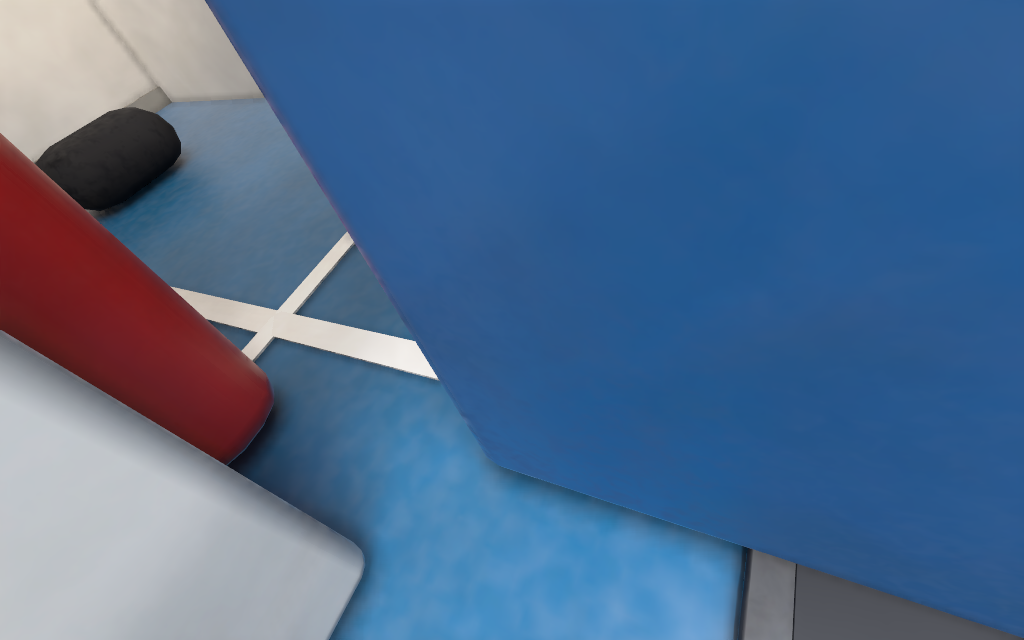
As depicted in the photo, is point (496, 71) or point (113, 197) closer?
point (496, 71)

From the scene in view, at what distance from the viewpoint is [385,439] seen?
956 mm

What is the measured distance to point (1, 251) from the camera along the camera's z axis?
58.5 centimetres

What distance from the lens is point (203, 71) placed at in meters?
2.597

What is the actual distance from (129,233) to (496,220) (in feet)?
7.049

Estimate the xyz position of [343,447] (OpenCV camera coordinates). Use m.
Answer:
(-0.352, 0.266, 0.966)

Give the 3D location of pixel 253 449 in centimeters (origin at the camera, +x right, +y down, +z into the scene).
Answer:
(-56.7, 28.4, 101.5)

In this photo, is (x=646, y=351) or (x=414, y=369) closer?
(x=646, y=351)

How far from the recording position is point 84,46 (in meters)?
2.518

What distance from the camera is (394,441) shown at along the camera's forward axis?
3.111 ft

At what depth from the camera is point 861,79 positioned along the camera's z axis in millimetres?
194

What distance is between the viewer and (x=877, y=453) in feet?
1.246

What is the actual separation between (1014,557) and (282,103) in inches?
28.69

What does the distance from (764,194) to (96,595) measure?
2.032 ft

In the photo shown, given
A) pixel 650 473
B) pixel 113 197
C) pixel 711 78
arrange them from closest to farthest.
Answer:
1. pixel 711 78
2. pixel 650 473
3. pixel 113 197

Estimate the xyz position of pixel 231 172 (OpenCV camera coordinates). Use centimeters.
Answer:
(-121.9, -64.1, 201.0)

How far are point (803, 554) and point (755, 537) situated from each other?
57 mm

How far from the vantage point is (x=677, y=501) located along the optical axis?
0.623 meters

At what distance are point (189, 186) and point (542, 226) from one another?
2264 millimetres

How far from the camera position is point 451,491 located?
852 millimetres

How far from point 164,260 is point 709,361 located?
6.234ft

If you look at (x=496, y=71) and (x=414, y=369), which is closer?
(x=496, y=71)

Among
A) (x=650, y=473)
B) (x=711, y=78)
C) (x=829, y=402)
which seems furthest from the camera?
(x=650, y=473)
